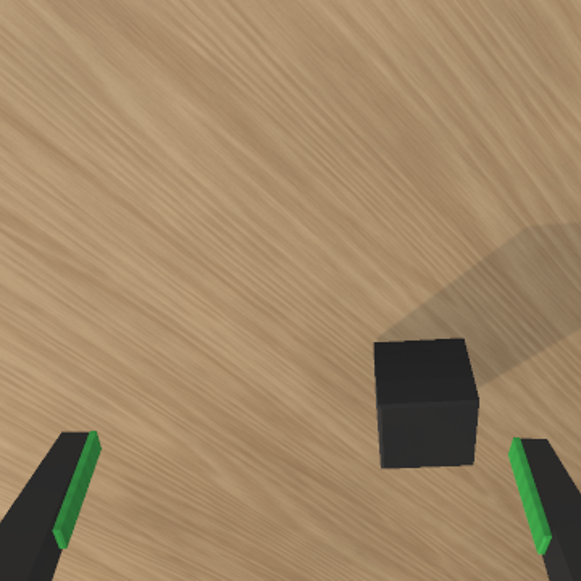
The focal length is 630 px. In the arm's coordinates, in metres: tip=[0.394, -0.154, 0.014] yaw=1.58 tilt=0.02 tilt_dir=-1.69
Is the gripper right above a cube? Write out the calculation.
Cube: at (425, 404)
Going straight down, the gripper lands at: (316, 215)
Offset right in the image: about 0.036 m
Offset up in the image: about -0.047 m
Image right, in the arm's axes = (cos(yaw), sin(yaw)) = (cos(1.58), sin(1.58)) = (-0.009, 1.000)
Image up, in the arm's axes = (-sin(yaw), cos(yaw)) = (-1.000, -0.009)
Move = offset right * image right + offset up * image up = 0.036 * (-0.009, 1.000) + (-0.047) * (-1.000, -0.009) = (0.047, 0.036) m
New position = tip + move = (0.394, -0.154) + (0.047, 0.036) = (0.441, -0.118) m
Length of the move = sqrt(0.047^2 + 0.036^2) = 0.059 m
Lined up (within 0.02 m)? 0.059 >= 0.02, so no
